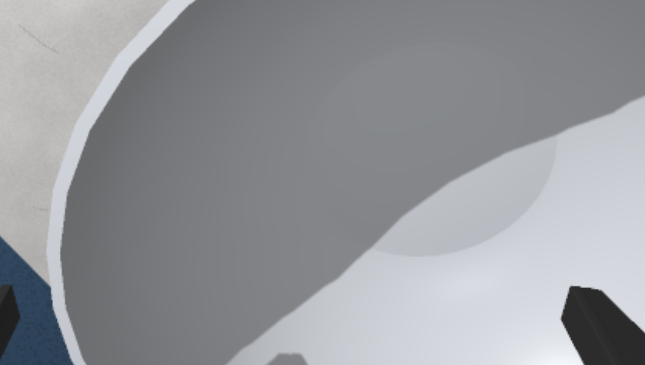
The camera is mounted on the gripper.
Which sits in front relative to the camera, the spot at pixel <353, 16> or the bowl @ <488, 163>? spot at pixel <353, 16>
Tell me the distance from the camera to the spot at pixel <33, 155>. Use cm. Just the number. 21.2
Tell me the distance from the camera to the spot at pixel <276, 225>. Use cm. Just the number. 22.0
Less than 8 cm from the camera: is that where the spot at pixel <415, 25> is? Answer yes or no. No.
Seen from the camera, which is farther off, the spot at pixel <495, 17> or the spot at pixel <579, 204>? spot at pixel <579, 204>
